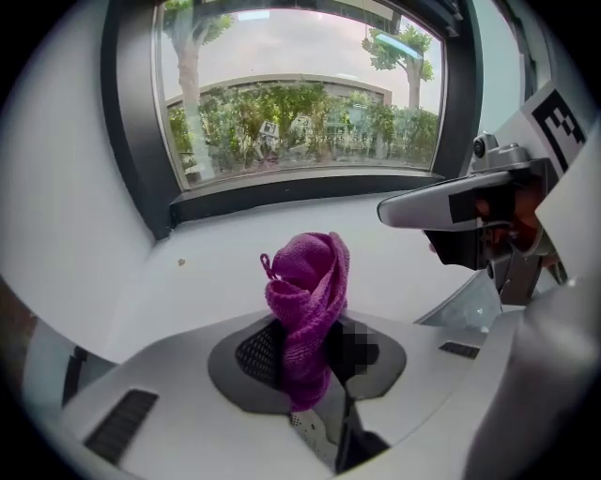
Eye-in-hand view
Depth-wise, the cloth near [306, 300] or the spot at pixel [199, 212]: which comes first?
cloth near [306, 300]
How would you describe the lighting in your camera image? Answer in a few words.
Bright, with daylight from outside
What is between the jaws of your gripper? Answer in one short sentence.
A purple knitted item is between the gripper's jaws.
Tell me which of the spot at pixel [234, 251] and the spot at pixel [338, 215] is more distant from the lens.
spot at pixel [338, 215]
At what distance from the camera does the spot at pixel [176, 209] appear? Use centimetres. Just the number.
25.6
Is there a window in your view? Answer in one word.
Yes
